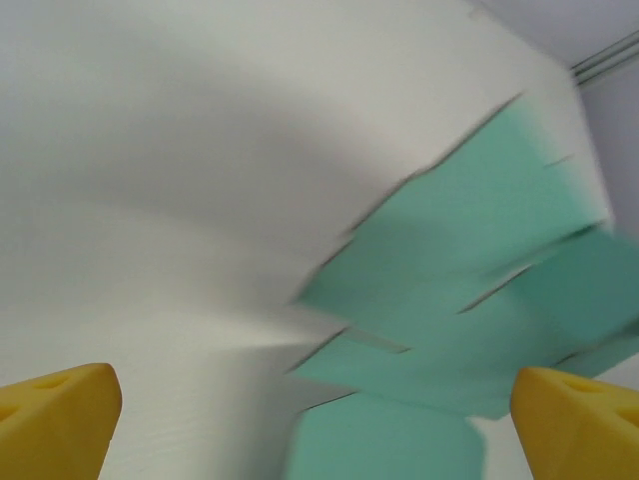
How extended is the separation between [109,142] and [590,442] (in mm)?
232

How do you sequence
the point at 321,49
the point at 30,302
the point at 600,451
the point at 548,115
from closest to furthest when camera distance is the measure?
the point at 600,451 < the point at 30,302 < the point at 321,49 < the point at 548,115

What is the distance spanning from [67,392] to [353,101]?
31.1 centimetres

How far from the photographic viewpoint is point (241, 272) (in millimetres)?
237

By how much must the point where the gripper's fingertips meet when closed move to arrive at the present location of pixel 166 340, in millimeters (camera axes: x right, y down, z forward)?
(-80, 18, 110)

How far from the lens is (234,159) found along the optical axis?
0.253 metres

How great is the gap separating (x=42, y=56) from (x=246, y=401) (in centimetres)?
21.4

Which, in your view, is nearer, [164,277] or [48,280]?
[48,280]

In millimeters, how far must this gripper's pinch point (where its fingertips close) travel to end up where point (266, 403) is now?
149

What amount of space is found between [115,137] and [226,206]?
71 mm

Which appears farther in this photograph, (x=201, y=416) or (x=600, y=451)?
(x=201, y=416)

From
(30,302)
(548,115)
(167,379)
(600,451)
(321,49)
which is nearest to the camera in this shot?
(600,451)

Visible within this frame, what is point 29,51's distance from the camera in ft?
0.653

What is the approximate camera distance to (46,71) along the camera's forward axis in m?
0.201

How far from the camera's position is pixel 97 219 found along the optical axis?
0.198 meters

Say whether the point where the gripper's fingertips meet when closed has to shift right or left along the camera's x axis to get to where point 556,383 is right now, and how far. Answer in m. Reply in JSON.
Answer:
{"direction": "right", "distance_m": 0.047}

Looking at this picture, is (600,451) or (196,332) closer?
(600,451)

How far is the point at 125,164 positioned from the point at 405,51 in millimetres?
314

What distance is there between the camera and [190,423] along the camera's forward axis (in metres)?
0.200

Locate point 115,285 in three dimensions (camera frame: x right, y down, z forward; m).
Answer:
(-0.101, 0.023, 0.195)

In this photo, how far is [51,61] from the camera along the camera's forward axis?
20.4 cm

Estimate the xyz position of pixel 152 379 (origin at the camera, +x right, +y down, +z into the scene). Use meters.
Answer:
(-0.082, 0.070, 0.195)

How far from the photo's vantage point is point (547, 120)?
580 mm

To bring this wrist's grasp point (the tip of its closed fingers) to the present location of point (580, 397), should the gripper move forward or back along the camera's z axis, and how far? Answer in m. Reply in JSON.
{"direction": "back", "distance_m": 0.019}

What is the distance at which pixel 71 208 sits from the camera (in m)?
0.192

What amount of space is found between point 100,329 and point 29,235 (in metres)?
0.054

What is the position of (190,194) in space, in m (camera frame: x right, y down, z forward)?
(-0.074, -0.027, 0.230)
